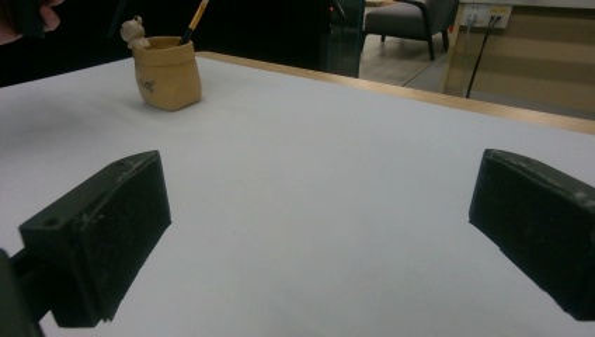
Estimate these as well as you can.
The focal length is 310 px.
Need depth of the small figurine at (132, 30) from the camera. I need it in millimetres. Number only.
358
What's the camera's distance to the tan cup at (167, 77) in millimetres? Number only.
368
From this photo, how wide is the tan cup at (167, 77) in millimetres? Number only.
77
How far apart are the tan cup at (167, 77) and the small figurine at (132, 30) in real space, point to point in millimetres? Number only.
67
